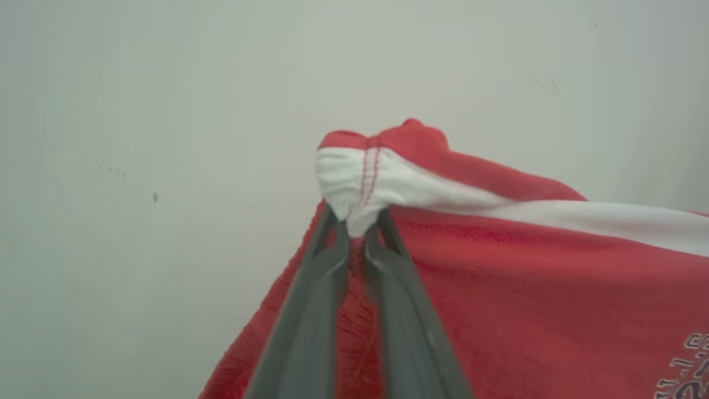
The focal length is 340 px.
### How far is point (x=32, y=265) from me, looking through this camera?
The camera is 28.3cm from point (x=32, y=265).

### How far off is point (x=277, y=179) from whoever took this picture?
39.7cm from the camera.

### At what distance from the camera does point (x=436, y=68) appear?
The depth is 43.3cm.

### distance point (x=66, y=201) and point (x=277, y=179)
Just about 20.2cm.

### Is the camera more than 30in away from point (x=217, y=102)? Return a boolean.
false

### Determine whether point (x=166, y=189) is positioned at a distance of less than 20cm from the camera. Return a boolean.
false

